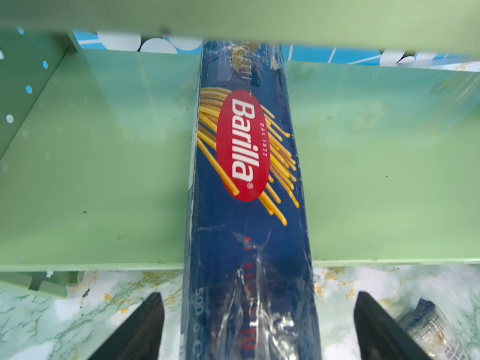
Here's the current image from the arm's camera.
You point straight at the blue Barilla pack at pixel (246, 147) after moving 0.1 inches to the left and 1.2 inches up.
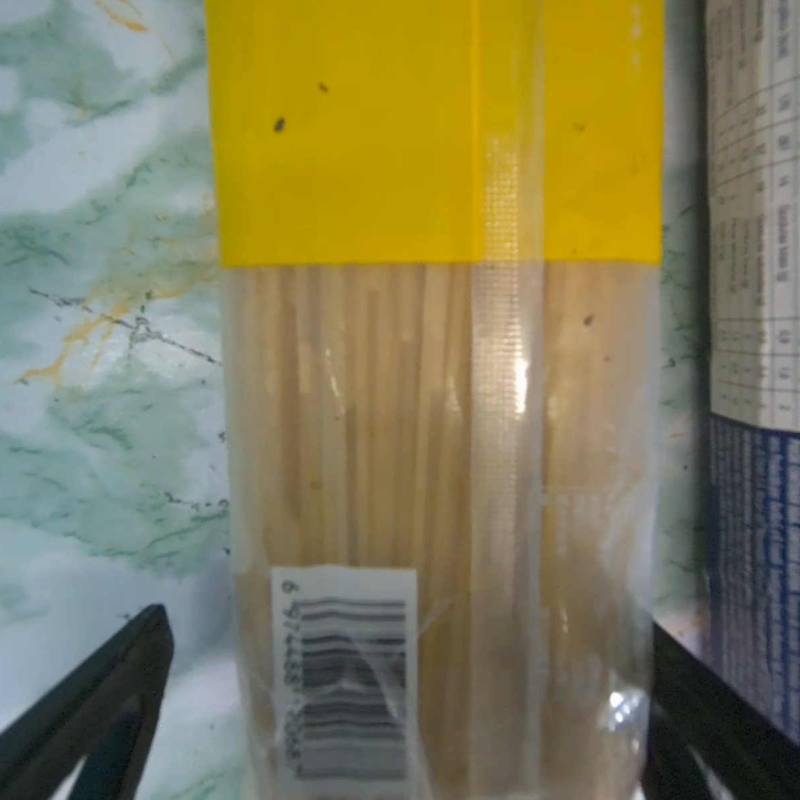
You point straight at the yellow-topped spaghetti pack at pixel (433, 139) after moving 0.3 inches to the right and 3.4 inches up.
